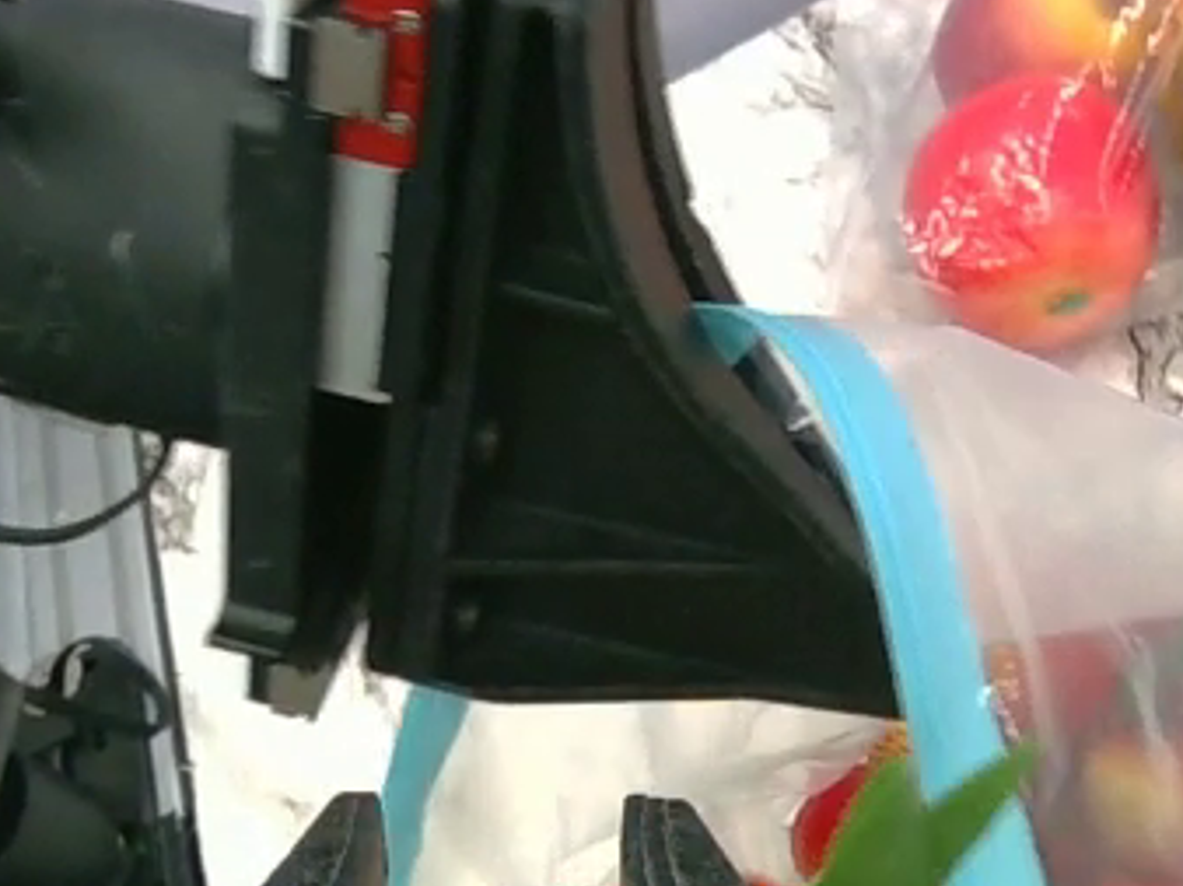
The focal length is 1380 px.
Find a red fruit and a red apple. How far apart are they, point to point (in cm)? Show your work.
Red fruit: at (1034, 197), depth ≈ 40.8 cm
Red apple: at (1055, 5), depth ≈ 43.3 cm
Offset across the image ≈ 7.1 cm
Depth offset = 43.3 − 40.8 = 2.5 cm
Straight-line distance = √(offset across the image² + depth offset²) = √(7.1² + 2.5²) = 7.5 cm
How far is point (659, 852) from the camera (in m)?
0.121
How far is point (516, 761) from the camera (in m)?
0.468
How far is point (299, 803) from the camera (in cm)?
49.6
